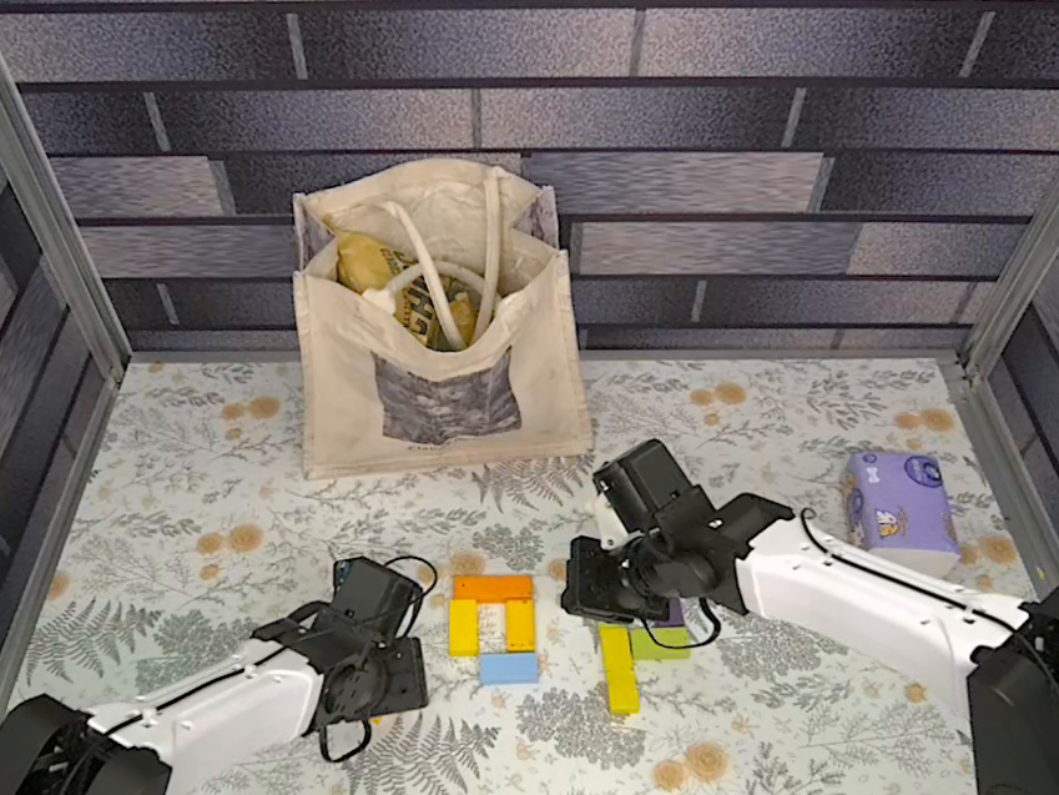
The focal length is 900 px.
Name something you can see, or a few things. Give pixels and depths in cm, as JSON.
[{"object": "beige canvas tote bag", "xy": [438, 310], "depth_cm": 97.4}]
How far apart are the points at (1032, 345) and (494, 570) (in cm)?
75.4
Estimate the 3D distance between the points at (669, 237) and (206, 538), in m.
0.671
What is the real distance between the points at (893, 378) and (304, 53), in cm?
84.8
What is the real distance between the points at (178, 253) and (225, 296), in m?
0.082
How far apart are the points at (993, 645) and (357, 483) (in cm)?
76.0
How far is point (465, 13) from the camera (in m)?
0.924
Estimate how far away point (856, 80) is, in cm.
97.7
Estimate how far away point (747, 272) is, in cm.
118.3
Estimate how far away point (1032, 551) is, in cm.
105.7
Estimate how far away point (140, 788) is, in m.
0.450
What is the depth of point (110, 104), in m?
0.987
